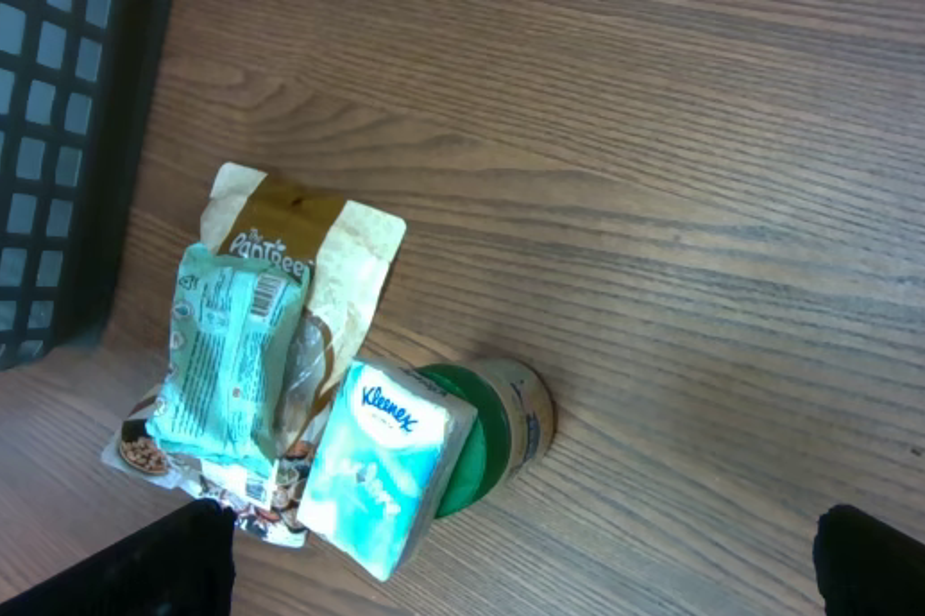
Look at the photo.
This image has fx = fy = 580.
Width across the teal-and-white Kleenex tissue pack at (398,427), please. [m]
I'd estimate 0.054 m.
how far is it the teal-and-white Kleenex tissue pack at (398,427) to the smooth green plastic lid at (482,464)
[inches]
Approximately 1.6 in.
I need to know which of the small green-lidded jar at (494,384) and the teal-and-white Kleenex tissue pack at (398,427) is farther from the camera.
The small green-lidded jar sits farther back.
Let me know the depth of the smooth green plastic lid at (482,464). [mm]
241 mm.
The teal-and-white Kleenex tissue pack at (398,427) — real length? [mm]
I make the teal-and-white Kleenex tissue pack at (398,427) about 76 mm.
